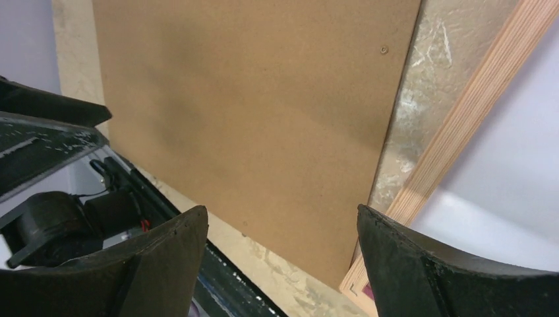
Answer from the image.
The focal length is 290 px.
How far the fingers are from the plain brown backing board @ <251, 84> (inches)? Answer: The separation between the fingertips and the plain brown backing board @ <251, 84> measures 5.3 inches.
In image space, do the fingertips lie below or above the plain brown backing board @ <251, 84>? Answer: The fingertips appear below the plain brown backing board @ <251, 84> in the frame.
